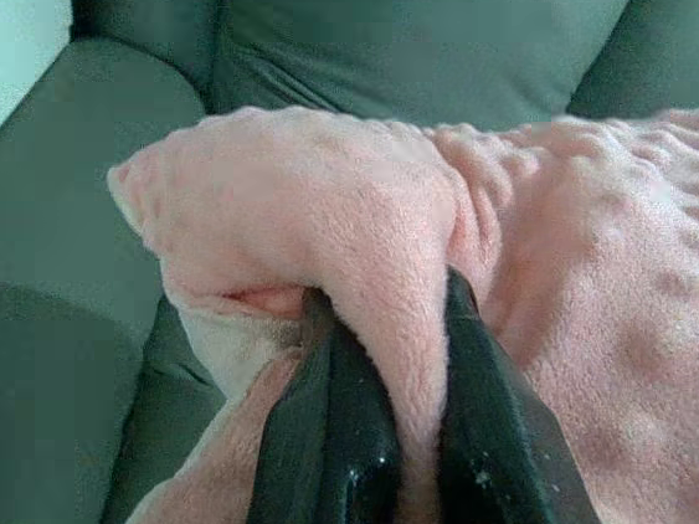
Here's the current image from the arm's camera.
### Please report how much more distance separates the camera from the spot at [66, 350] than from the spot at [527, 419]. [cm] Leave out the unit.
30.6

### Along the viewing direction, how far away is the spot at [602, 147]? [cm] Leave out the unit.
14.2

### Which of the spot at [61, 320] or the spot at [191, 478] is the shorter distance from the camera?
spot at [191, 478]

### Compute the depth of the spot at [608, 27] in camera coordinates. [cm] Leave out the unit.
68.8

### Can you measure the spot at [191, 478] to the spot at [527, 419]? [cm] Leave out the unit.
5.3

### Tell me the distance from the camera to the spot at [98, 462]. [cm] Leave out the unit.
37.4

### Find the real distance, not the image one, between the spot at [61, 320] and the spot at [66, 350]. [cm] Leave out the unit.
2.2

